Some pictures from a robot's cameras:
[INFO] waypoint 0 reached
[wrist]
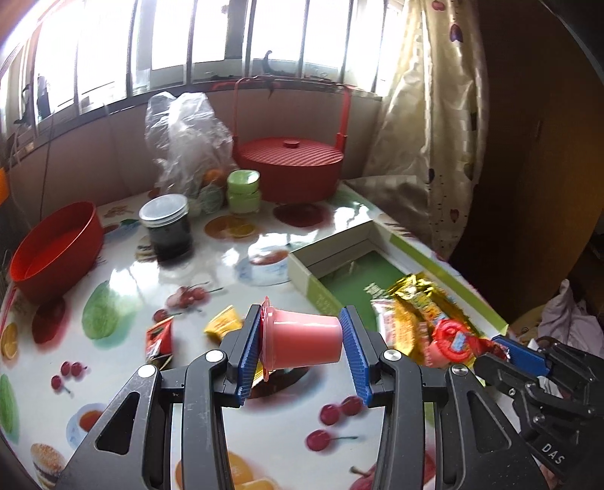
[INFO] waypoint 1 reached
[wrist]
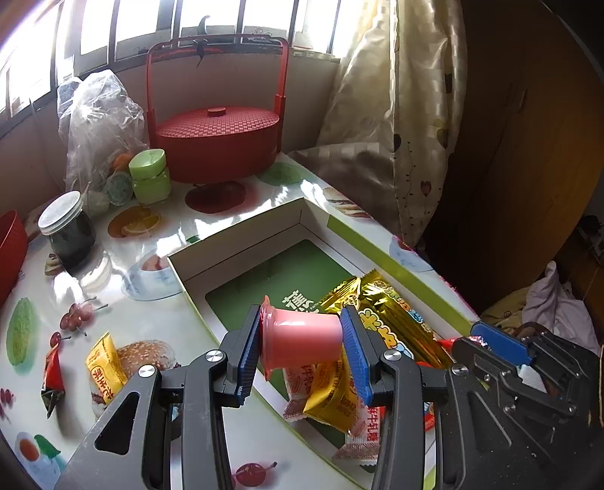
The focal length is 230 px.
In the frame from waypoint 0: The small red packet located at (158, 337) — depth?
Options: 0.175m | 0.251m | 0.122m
0.175m
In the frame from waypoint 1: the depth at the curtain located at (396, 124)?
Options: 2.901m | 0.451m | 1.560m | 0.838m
0.451m
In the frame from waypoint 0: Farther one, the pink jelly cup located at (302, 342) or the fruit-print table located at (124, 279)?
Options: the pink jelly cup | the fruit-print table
the fruit-print table
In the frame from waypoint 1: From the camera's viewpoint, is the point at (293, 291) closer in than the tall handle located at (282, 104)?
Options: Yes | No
Yes
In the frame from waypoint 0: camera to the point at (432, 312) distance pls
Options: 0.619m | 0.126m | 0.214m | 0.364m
0.214m
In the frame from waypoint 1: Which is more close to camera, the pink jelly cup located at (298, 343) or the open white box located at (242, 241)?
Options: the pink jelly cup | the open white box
the pink jelly cup
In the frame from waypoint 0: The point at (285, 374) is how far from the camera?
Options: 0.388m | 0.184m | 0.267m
0.184m
